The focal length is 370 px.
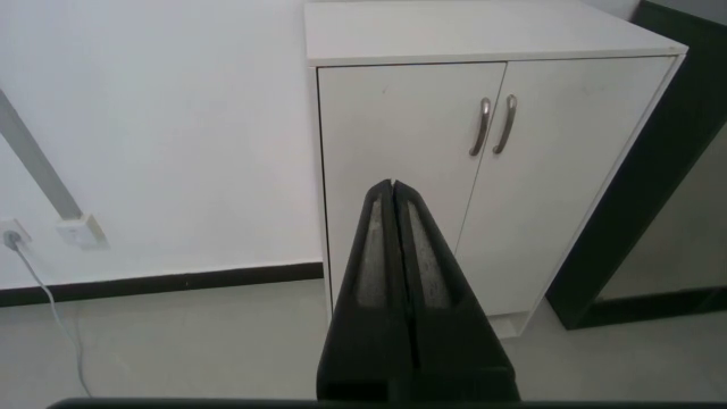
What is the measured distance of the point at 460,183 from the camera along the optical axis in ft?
2.06

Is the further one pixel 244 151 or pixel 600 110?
pixel 244 151

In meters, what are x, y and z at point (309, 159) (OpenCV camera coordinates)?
(-0.122, -0.116, 0.878)

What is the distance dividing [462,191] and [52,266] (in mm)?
1103

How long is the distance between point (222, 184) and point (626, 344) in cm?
121.7

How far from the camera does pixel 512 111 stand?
0.54m

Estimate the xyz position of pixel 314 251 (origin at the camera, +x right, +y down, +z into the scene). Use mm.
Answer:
(-141, 126, 1111)

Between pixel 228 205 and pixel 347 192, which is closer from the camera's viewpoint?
pixel 347 192

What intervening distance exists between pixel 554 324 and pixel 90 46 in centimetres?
132.1

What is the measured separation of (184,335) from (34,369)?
371 millimetres

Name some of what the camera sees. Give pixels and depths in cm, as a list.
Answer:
- white cabinet (489, 170): 61.9 cm

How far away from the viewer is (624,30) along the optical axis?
58.8cm

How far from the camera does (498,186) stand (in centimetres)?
65.0

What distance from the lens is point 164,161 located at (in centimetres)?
85.2

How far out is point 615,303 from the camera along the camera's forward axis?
3.364ft

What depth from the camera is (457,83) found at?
49.9 cm

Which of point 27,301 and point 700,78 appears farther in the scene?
point 27,301

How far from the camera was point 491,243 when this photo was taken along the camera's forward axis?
0.76 meters
